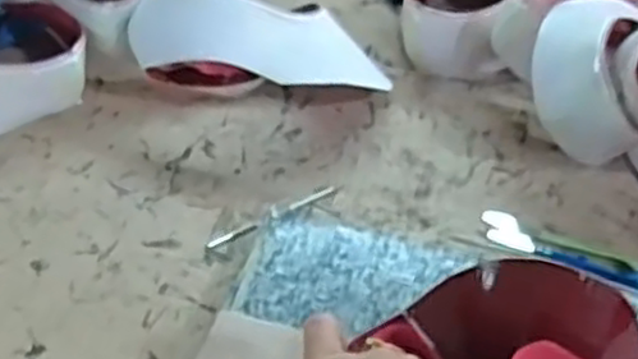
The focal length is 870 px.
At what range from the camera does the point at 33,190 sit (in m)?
0.565

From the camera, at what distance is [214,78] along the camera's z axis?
644mm

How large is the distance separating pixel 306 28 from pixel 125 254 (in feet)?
0.636

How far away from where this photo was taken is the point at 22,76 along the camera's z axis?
574mm

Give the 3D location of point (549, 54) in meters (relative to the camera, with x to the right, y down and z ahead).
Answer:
(0.150, -0.082, 0.569)

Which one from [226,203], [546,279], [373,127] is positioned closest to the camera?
[546,279]

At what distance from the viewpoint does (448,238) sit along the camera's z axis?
0.553 metres

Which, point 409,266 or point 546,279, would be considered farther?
point 409,266

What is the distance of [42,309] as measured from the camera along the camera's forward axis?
0.499m

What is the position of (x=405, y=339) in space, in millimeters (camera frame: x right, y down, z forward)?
(41, 76, 419)

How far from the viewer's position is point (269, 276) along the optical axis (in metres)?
0.505

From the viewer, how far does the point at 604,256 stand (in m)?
0.547

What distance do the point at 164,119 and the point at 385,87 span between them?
16.2 cm

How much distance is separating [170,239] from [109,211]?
48 mm

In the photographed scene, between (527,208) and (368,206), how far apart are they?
0.106m

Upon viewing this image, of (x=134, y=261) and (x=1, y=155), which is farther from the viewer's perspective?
(x=1, y=155)

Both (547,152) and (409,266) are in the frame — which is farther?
(547,152)

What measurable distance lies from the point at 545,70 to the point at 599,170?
0.089 metres

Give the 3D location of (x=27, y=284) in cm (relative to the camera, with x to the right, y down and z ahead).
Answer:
(-17.3, 6.2, 51.0)

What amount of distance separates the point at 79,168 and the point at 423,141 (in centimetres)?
23.9

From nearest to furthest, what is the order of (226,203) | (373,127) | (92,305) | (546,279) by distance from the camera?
(546,279) → (92,305) → (226,203) → (373,127)

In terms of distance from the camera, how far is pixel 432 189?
1.930ft

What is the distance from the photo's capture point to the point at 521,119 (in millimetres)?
640
